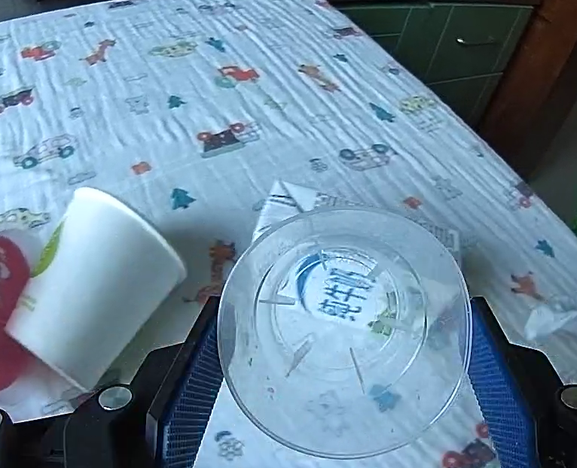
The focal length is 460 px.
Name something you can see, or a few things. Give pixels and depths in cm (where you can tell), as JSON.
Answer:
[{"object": "white paper cup", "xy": [96, 282], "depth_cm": 20.4}, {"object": "clear plastic cup", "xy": [344, 331]}, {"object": "patterned tablecloth", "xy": [118, 101], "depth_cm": 37.5}]

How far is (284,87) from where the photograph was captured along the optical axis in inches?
16.62

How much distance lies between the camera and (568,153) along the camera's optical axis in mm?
1837

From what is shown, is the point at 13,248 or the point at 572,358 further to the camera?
the point at 572,358

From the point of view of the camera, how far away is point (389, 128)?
40.9cm

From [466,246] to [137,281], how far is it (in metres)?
0.23

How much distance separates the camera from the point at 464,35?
3.032 ft

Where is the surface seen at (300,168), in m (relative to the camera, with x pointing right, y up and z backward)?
(0.009, 0.051, -0.356)

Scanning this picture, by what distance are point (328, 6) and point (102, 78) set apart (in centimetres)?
32.6

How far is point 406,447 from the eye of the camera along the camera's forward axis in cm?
23.0

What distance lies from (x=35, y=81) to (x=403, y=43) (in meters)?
0.71

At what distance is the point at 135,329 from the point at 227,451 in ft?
0.25

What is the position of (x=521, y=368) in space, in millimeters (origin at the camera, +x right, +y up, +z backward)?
(45, -28, -82)

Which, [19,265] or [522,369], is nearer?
[522,369]

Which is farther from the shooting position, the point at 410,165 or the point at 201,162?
the point at 410,165

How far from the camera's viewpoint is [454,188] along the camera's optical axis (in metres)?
0.37

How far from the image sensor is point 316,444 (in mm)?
127

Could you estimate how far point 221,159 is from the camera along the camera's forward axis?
0.35 meters
